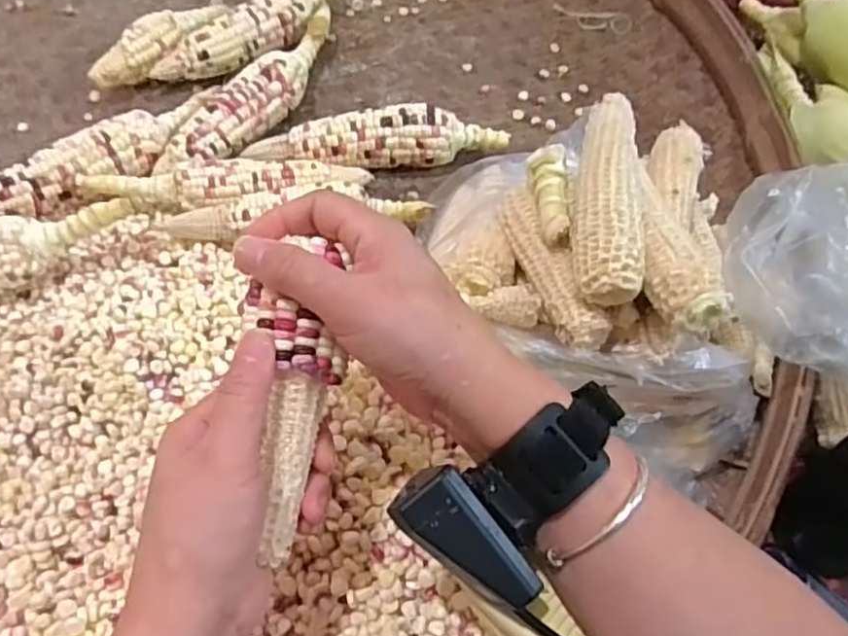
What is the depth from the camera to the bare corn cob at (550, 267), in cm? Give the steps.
Opposite edges: (505, 199), (599, 349)
Physical size parallel to the image plane ≈ 10.6 cm
Size in the image = √((599 − 505)² + (349 − 199)²) = 177 px
Focal length ≈ 680 px
Distance from the camera = focal length × physical size / size in the image = 680 × 10.6 / 177 = 40.7 cm
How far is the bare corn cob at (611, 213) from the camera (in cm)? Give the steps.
Opposite edges: (607, 93), (606, 307)
Physical size parallel to the image plane ≈ 12.5 cm
Size in the image = √((607 − 606)² + (307 − 93)²) = 214 px
Distance from the camera = focal length × physical size / size in the image = 680 × 12.5 / 214 = 39.7 cm
